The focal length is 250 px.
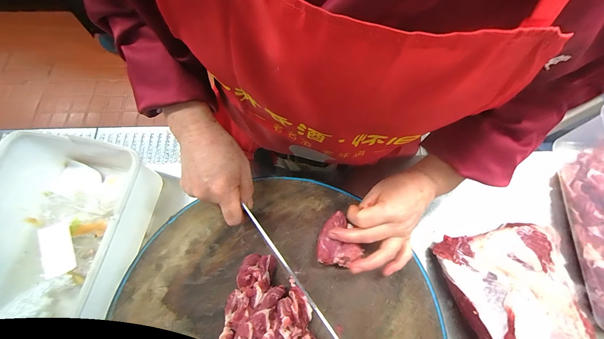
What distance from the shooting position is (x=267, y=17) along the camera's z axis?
145mm

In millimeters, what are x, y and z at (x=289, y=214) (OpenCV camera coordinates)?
(-18, 63, 354)

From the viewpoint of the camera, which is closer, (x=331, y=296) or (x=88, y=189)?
(x=331, y=296)

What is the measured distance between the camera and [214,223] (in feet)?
1.15

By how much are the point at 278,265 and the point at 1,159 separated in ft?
1.33

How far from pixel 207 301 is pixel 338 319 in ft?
0.54

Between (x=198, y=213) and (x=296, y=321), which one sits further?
(x=198, y=213)

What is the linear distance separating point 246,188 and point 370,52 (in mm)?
210

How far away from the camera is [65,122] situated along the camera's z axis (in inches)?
45.41

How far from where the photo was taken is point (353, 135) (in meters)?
0.23

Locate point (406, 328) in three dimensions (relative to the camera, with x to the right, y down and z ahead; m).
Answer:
(0.126, 0.192, 0.306)

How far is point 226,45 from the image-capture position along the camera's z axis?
18.0cm

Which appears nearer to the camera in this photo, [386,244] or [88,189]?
[386,244]

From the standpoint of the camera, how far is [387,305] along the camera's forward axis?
315 millimetres

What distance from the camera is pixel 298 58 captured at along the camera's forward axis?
0.16m

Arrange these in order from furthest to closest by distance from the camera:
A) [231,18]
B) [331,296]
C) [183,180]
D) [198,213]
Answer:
[198,213] > [331,296] > [183,180] > [231,18]

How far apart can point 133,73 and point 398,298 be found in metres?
0.40

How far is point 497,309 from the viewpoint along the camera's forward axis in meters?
0.32

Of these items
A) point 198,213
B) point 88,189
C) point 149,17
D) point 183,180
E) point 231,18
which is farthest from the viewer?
point 88,189

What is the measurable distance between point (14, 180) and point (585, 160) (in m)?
0.88

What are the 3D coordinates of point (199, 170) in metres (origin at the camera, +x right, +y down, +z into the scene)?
(-0.109, 0.001, 0.269)

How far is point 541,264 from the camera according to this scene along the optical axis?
1.074 ft

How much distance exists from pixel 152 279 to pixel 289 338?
0.19 meters
